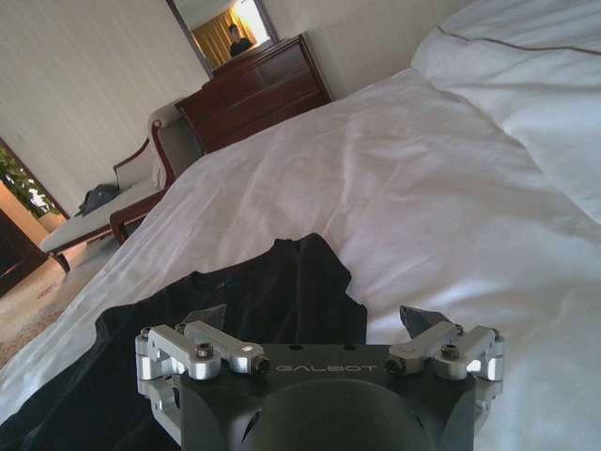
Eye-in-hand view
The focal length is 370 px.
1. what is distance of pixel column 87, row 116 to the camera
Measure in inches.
about 139.3 inches
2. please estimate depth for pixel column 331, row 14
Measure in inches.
about 114.6 inches
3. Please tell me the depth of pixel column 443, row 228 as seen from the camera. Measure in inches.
about 17.9 inches
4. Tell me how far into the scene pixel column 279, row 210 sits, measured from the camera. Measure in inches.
about 29.1 inches
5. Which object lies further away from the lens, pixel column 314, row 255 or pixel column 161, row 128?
pixel column 161, row 128
